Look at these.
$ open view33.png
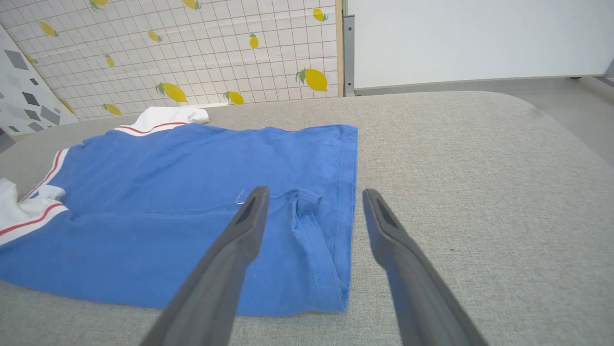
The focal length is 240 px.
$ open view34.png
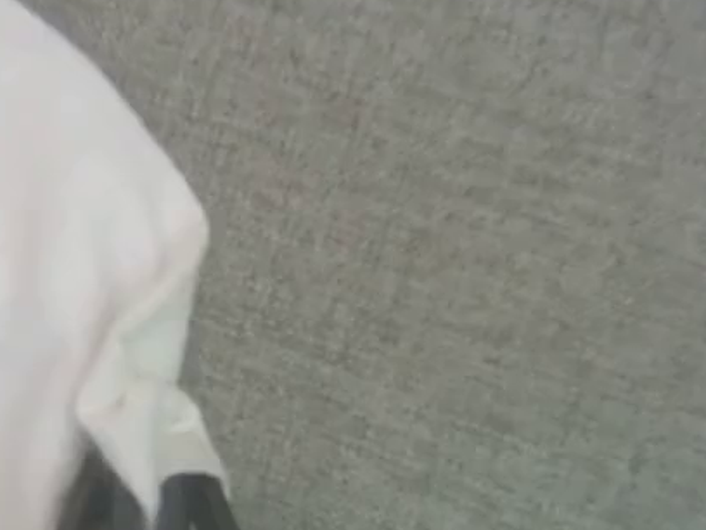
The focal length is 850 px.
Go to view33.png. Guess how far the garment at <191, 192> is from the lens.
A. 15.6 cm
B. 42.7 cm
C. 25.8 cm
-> C
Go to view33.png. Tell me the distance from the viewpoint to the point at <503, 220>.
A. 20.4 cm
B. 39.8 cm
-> A
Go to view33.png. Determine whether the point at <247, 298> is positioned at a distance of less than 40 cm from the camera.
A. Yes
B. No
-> A
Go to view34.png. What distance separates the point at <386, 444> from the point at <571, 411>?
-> 2.0 cm
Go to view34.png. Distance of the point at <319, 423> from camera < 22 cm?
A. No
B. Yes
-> B
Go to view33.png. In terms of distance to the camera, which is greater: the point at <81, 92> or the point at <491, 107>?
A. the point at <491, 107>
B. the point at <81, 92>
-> B
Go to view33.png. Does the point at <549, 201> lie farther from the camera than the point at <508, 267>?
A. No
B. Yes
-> B
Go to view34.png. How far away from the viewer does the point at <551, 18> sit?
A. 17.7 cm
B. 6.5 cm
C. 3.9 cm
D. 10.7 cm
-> D
